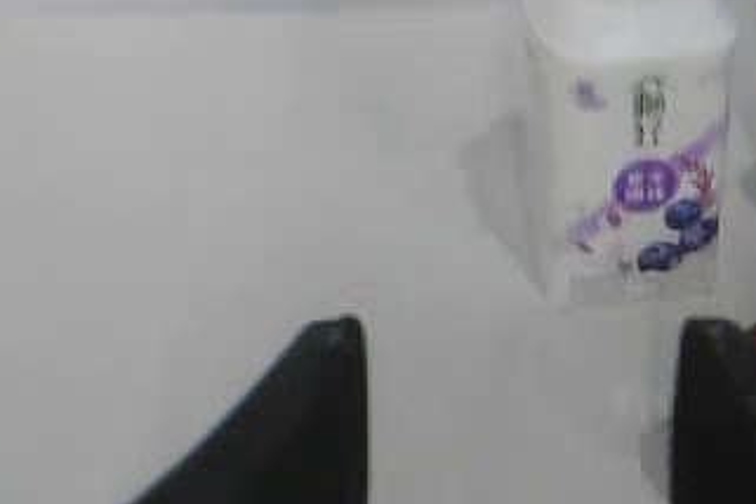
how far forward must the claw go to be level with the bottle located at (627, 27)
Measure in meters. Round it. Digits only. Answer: 0.21
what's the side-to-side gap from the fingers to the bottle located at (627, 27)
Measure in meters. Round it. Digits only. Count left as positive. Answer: -0.03
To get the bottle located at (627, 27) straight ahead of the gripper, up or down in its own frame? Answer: down
